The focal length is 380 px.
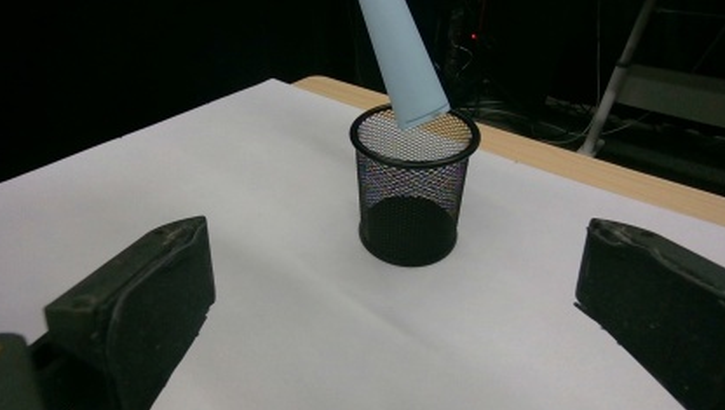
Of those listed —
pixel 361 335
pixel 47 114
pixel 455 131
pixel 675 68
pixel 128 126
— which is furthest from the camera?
pixel 675 68

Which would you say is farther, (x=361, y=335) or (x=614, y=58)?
(x=614, y=58)

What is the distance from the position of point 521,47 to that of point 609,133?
1.828ft

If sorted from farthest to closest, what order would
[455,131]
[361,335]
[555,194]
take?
[555,194] → [455,131] → [361,335]

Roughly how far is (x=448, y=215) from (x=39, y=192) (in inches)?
15.77

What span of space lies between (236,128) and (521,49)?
1517 mm

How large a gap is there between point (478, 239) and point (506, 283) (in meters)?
0.047

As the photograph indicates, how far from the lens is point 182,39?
30.81 inches

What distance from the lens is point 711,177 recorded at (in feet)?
4.838

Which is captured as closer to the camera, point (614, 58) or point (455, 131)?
point (455, 131)

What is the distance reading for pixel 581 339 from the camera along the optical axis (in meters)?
0.243

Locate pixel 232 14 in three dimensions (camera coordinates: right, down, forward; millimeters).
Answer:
(-295, -432, 855)

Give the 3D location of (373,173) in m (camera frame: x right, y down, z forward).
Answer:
(0.007, -0.021, 0.252)

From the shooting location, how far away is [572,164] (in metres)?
0.443

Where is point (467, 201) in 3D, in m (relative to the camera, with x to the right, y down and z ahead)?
(0.099, -0.003, 0.356)

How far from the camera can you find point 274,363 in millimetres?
234

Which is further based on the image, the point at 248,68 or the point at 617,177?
the point at 248,68

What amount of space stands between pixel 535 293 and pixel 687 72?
5.103ft

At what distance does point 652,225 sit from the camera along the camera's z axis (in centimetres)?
32.5

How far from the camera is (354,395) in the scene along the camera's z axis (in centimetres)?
21.8

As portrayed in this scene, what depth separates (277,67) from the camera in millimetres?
998

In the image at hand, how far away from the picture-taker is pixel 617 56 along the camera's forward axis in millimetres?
1523

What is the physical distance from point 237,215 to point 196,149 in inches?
5.65
